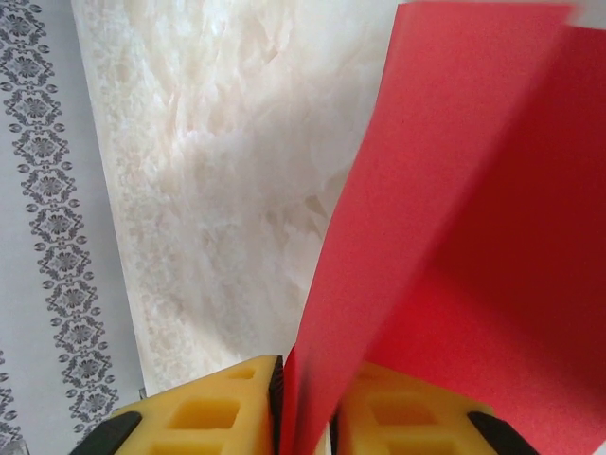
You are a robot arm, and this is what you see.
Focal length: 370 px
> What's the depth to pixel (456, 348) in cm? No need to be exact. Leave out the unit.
11
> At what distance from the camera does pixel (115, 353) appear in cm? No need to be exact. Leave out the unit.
62
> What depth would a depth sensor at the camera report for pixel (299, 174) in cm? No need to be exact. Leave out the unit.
17
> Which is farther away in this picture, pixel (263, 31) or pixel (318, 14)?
pixel (263, 31)
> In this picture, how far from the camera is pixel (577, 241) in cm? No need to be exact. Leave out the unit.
8
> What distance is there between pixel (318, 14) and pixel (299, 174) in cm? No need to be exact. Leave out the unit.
6
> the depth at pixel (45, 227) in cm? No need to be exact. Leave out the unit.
57
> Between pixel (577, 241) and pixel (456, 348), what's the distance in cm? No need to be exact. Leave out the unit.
4
